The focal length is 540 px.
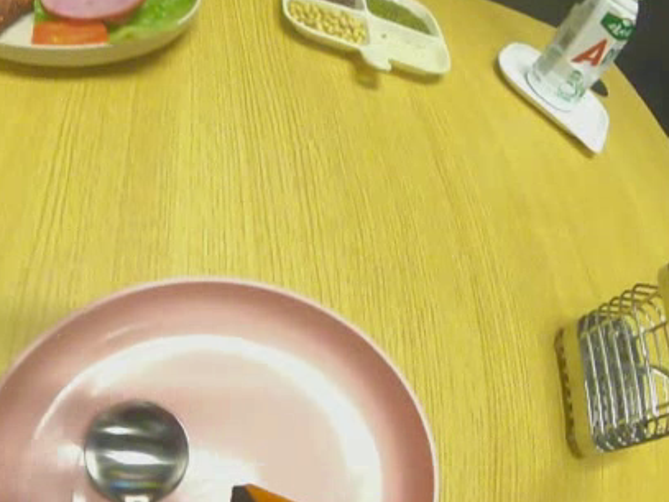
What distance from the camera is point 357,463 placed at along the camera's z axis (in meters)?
0.241

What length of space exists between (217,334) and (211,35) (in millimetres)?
309

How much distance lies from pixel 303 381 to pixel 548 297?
0.215m

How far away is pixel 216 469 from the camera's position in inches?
8.48

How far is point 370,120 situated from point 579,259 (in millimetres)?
212

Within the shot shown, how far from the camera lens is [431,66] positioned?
48.0cm

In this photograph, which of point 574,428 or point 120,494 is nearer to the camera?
point 120,494

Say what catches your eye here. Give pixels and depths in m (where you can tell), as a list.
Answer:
- small bottle [587, 38]
- pink plate [324, 400]: 0.253 m
- spoon [135, 453]: 0.193 m
- wire cutlery holder [633, 361]
- divided dish [365, 20]: 0.483 m

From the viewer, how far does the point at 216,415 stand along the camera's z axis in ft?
0.753

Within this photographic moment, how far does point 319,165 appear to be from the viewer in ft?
1.191

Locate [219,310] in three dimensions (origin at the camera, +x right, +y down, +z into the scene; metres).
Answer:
(-0.053, 0.032, 0.247)

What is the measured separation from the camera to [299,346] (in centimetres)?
25.9

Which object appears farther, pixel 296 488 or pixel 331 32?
pixel 331 32

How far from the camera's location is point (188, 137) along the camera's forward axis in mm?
336

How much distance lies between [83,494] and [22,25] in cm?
37.7

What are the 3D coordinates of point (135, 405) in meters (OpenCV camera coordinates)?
(-0.082, 0.076, 0.209)

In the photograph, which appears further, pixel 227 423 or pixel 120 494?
pixel 227 423

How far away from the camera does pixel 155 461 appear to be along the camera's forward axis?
0.196 metres
